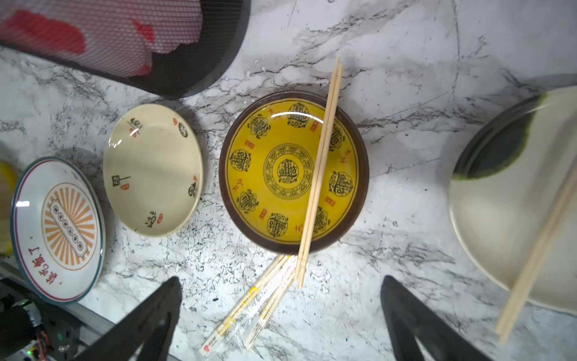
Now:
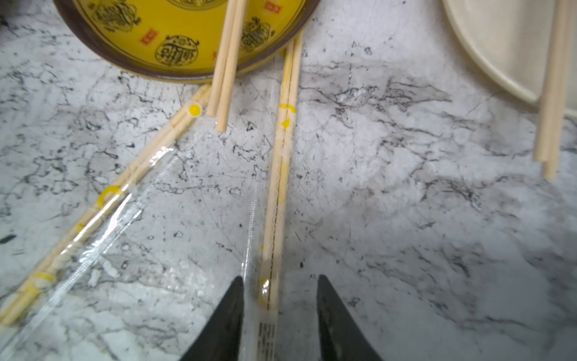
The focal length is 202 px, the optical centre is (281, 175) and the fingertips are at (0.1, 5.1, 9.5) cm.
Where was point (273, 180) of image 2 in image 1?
[332, 294]
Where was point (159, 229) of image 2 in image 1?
[276, 308]
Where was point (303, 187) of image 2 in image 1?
[348, 301]
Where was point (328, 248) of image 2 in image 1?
[362, 335]
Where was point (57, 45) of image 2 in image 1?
[223, 211]
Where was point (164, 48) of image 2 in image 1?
[270, 221]
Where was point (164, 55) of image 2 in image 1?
[271, 226]
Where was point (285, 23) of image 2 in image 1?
[338, 216]
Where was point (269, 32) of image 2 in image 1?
[327, 219]
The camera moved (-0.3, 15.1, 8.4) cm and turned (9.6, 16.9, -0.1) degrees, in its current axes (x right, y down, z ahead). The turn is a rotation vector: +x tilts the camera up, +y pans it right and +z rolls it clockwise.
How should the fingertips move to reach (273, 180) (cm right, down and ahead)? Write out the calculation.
Same point in image 1: (332, 294)
Lens distortion: small, but non-square pixels can throw off triangulation
Depth: about 11.4 cm
Right of the camera = (x - centre x) * depth / focal length = (273 - 281) * 11.4 / 202 = -0.5 cm
Down from the camera = (y - centre y) * depth / focal length = (180 - 175) * 11.4 / 202 = 0.3 cm
From the fingertips = (right, down, depth) - fingertips = (-0.5, 0.3, 11.4) - (0.1, 5.1, 9.5) = (-0.6, -4.8, 1.9) cm
Is that point where the fingertips would close? no
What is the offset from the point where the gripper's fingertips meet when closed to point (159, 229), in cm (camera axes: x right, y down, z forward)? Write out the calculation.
Same point in image 1: (276, 308)
Lens distortion: small, but non-square pixels can throw off triangulation
Depth: about 10.9 cm
Right of the camera: about -6.6 cm
Down from the camera: about 2.7 cm
From the fingertips = (right, down, depth) - fingertips = (-6.6, 2.7, 10.9) - (0.1, 5.1, 9.5) = (-6.7, -2.4, 1.4) cm
Is that point where the fingertips would close? no
